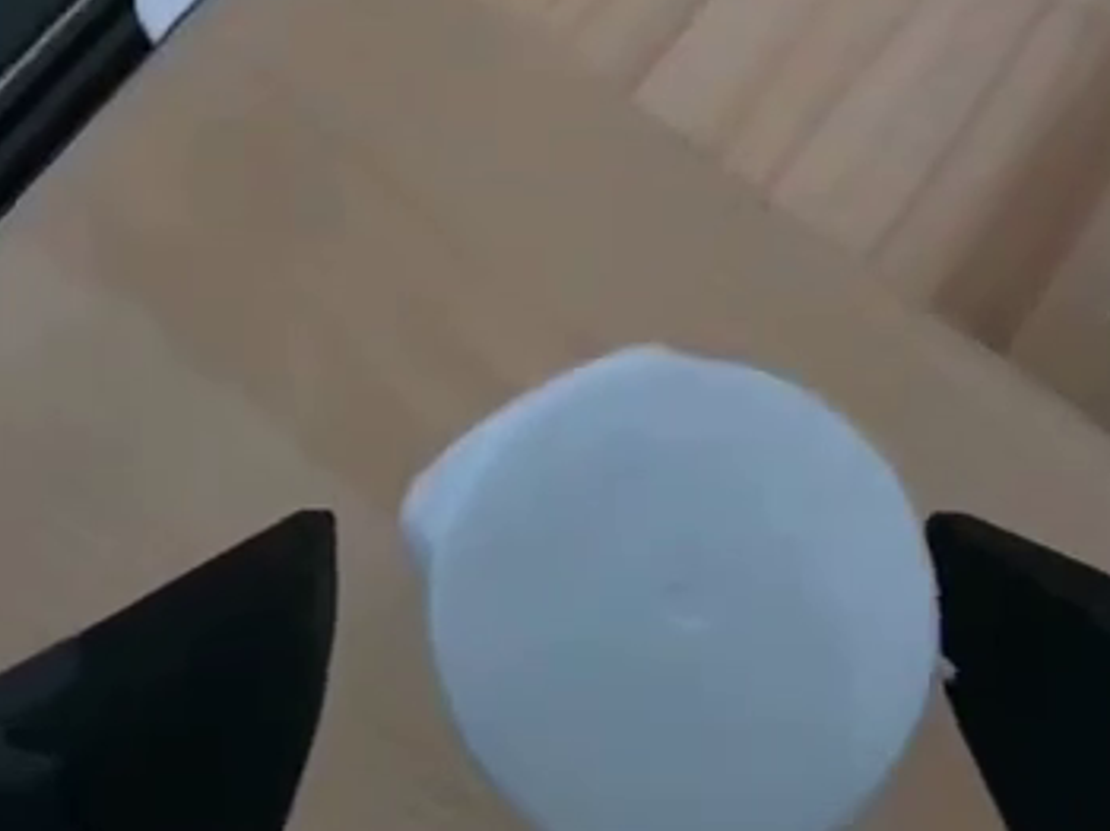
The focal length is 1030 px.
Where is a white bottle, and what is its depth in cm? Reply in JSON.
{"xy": [667, 616], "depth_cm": 8.6}
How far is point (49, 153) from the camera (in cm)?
31.2
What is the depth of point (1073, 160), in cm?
33.5
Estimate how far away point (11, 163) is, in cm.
30.4
